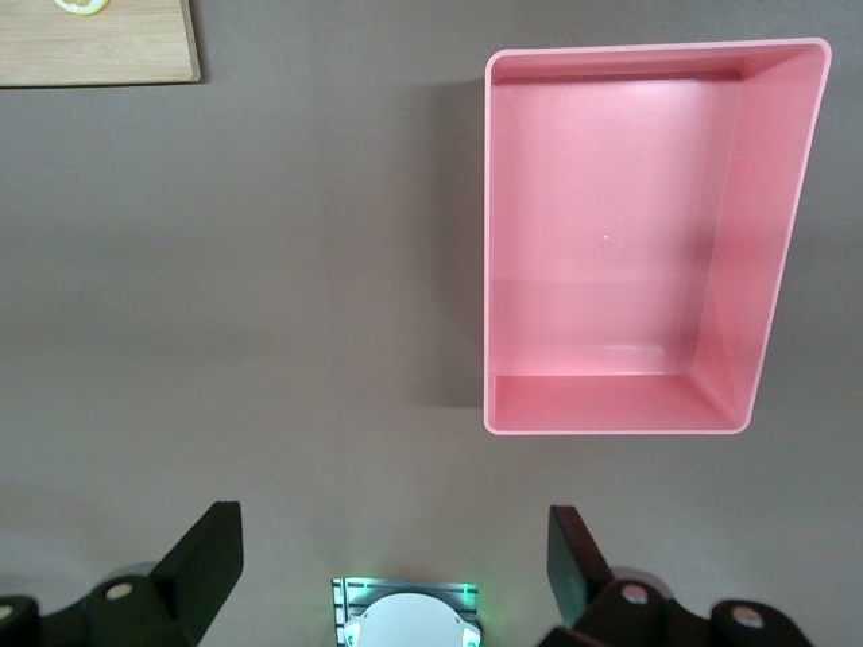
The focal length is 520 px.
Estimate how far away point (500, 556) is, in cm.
66.8
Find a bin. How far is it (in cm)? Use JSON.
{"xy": [782, 243], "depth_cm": 40.6}
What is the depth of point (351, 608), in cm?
71.7
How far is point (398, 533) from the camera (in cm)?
66.2
